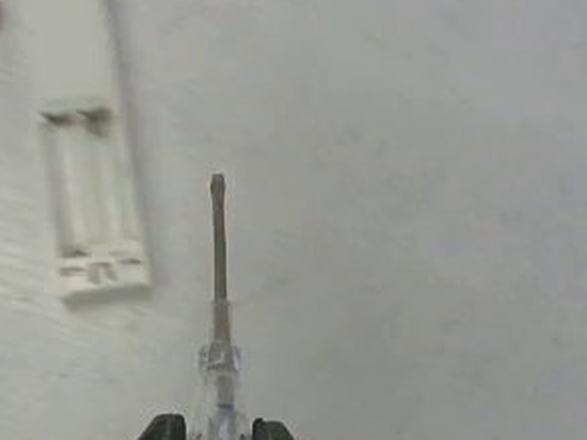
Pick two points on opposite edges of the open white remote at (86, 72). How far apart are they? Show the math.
Actual size ≈ 2.7 cm
Edge pixels: (31, 81), (117, 67)
Apparent size = √((117 − 31)² + (81 − 67)²) = 87 px
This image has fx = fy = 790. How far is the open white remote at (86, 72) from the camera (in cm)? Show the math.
Depth = focal length × actual size / apparent size = 790 × 2.7 / 87 = 24.5 cm
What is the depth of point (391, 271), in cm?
28.2
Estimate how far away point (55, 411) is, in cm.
26.4
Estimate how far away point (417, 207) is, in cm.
28.5
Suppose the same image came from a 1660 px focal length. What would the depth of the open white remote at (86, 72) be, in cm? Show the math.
Depth = focal length × actual size / apparent size = 1660 × 2.7 / 87 = 51.5 cm
